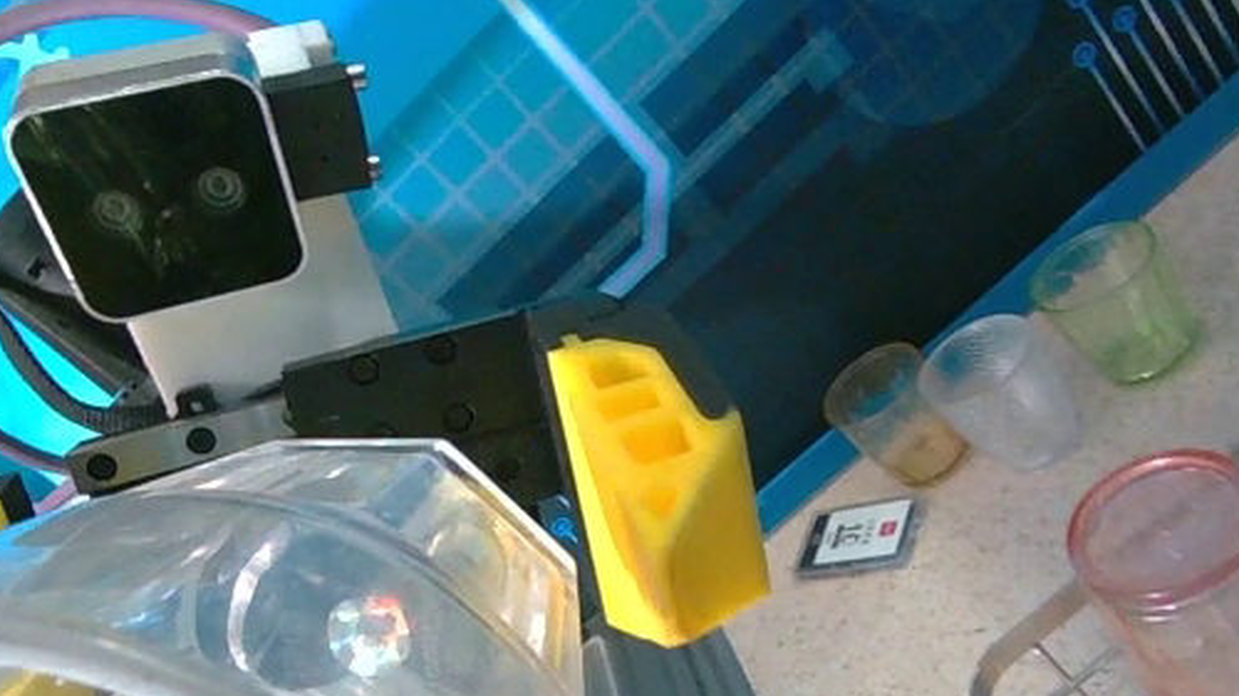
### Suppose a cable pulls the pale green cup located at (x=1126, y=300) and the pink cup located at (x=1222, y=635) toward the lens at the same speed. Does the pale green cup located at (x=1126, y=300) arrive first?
No

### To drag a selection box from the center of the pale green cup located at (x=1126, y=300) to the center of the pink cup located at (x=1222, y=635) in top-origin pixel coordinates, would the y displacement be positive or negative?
Positive

